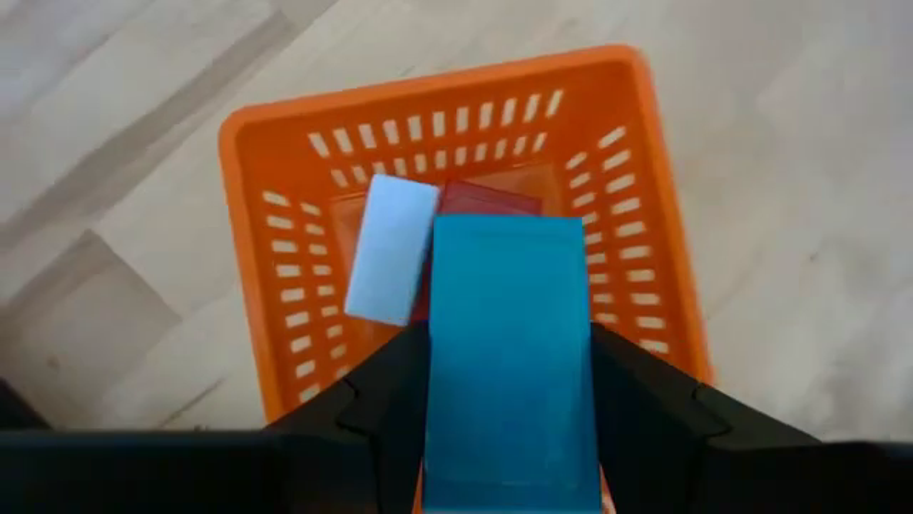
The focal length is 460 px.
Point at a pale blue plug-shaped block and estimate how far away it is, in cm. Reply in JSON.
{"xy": [394, 236], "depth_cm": 10.7}
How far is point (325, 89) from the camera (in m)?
0.170
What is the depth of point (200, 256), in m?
0.165
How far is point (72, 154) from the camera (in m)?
0.163
